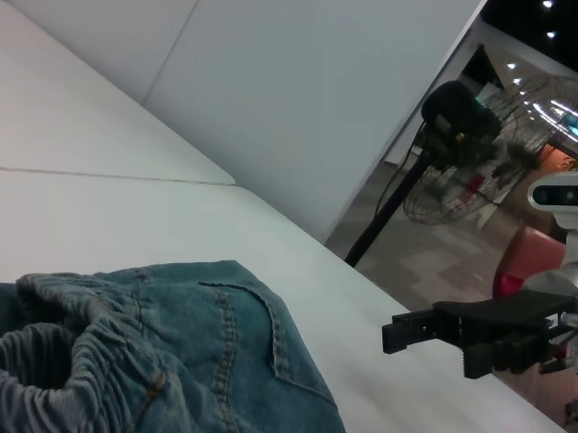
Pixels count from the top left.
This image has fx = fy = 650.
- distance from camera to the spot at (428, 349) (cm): 79.3
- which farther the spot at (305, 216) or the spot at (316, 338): spot at (305, 216)
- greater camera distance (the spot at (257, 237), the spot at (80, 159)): spot at (257, 237)
